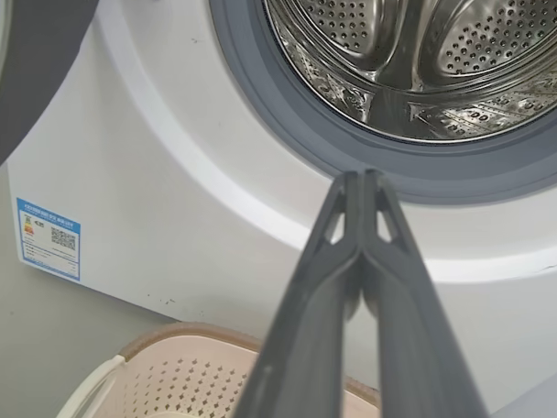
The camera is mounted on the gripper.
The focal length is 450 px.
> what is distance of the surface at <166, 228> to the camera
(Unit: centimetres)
48.2 centimetres.
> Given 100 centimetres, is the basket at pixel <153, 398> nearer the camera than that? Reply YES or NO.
YES.
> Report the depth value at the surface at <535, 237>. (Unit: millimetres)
386 millimetres.
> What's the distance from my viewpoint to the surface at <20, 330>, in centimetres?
57.5 centimetres.
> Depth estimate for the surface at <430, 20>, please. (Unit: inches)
25.2 inches.
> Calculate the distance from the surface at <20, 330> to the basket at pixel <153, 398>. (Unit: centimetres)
18.2 centimetres.
